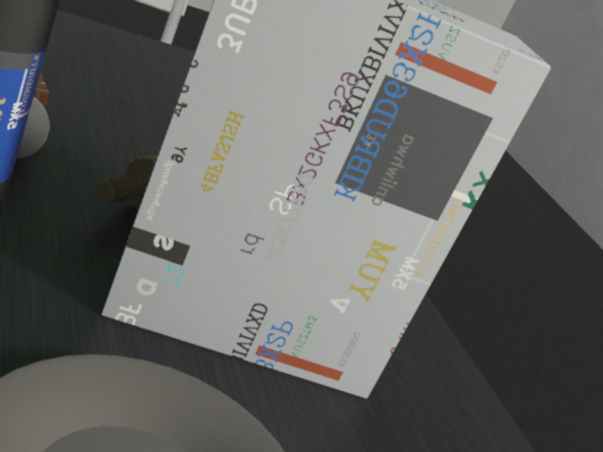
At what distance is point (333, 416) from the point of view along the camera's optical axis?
1.429 feet

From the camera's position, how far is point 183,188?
1.311 ft

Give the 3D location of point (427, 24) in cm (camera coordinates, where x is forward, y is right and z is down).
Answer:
(36.7, 5.7, -9.1)

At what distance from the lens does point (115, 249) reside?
19.47 inches

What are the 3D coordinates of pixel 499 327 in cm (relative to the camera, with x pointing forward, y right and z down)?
(277.4, 68.1, 34.8)

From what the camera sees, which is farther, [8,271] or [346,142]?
[8,271]

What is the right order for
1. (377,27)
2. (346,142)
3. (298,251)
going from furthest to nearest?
(298,251)
(346,142)
(377,27)

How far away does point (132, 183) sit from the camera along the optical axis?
20.52 inches

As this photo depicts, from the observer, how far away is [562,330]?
295.9 cm

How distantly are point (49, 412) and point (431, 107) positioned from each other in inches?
8.69

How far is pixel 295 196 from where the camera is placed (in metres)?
0.403

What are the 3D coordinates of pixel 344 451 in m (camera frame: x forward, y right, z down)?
(0.414, 0.022, 0.116)

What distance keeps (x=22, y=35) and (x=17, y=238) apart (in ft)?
0.423

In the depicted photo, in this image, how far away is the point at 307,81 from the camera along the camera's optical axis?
1.237 ft

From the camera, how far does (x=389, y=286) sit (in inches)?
16.87

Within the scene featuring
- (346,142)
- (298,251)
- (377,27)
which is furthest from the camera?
(298,251)

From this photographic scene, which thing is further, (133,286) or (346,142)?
(133,286)

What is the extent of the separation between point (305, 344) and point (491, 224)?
334.6 centimetres

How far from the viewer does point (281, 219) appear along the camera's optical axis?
40.9 centimetres

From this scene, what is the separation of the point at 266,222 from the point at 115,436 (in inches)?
4.97

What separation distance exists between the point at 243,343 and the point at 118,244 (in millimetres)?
114

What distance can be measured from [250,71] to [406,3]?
0.255 ft
